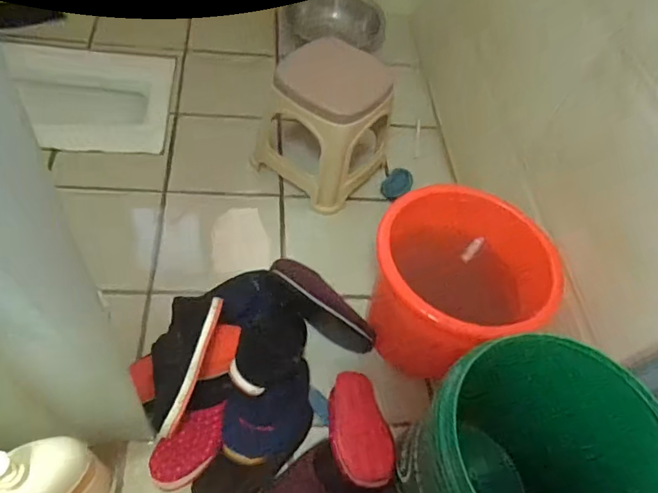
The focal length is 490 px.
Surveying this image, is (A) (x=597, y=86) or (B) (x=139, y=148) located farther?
(B) (x=139, y=148)

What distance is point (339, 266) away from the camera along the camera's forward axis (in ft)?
4.865

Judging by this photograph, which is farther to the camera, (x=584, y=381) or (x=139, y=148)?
(x=139, y=148)

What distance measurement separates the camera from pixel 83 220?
1105 mm

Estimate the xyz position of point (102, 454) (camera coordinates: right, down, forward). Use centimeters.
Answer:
(-39.1, 35.8, 82.1)

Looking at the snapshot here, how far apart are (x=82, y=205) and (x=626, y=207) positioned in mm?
1074

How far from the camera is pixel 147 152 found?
1288 millimetres

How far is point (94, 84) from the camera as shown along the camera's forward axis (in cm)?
137.0

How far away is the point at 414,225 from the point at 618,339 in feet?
1.315

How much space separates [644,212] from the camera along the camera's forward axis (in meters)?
0.785

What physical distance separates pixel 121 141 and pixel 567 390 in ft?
3.808

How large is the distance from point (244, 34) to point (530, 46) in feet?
3.114

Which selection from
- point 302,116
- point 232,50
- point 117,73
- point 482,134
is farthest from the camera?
point 232,50

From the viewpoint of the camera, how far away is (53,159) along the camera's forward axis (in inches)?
47.26

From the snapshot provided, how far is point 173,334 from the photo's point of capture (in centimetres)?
84.3

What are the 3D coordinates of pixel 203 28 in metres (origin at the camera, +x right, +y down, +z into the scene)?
(-0.418, -0.723, 1.607)

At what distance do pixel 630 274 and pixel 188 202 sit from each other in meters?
1.154

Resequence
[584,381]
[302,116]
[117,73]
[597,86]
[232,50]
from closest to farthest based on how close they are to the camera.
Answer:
[584,381] → [597,86] → [302,116] → [117,73] → [232,50]

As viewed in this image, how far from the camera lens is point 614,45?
33.57 inches

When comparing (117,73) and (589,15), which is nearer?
(589,15)

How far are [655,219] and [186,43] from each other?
138.9cm

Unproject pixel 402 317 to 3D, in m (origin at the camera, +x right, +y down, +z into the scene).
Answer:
(0.124, 0.122, 0.862)

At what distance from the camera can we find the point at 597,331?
2.868 feet
